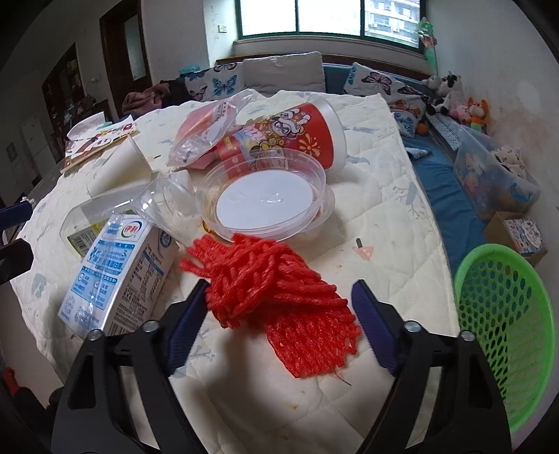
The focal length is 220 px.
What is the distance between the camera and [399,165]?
255 millimetres

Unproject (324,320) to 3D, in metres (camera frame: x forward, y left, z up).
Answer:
(0.108, -0.023, -0.052)

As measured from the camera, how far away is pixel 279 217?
14.6 cm

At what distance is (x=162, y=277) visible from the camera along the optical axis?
0.145m

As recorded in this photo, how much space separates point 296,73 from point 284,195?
1491 millimetres

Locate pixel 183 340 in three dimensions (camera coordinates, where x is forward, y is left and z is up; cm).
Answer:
(7.2, 4.0, -4.7)

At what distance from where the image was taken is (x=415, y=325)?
6.8 centimetres

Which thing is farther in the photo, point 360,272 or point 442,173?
point 442,173

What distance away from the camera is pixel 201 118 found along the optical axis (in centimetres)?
21.3

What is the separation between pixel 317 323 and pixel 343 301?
1.9 centimetres

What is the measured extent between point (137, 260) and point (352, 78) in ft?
5.226

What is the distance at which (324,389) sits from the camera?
0.097 metres

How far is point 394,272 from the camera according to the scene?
14.9 cm

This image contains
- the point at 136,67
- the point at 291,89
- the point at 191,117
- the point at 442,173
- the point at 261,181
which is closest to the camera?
the point at 261,181

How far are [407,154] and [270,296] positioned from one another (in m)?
0.304

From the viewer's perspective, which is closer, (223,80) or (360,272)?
(360,272)

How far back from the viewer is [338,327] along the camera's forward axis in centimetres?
10.7

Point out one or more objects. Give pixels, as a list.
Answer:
- red foam fruit net (276, 297)
